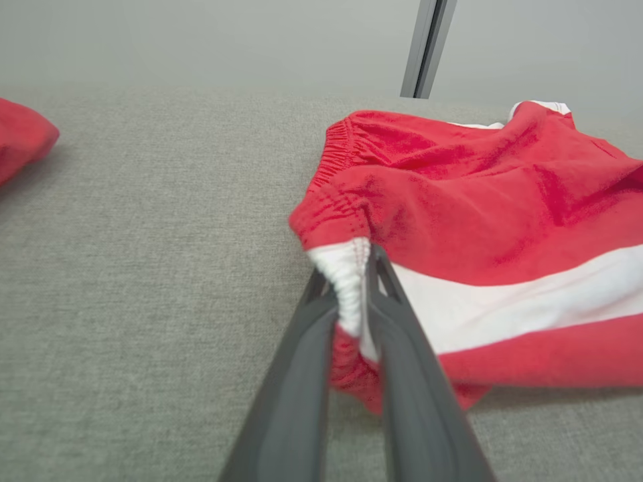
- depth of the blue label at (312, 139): not in the image
- the spot at pixel (641, 450) distance from viewpoint: 0.113 meters
- line length the spot at pixel (274, 75) to the garment at (537, 228): 0.590 meters
- the spot at pixel (69, 330)/the spot at pixel (11, 167) farther from lens: the spot at pixel (11, 167)
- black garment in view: no
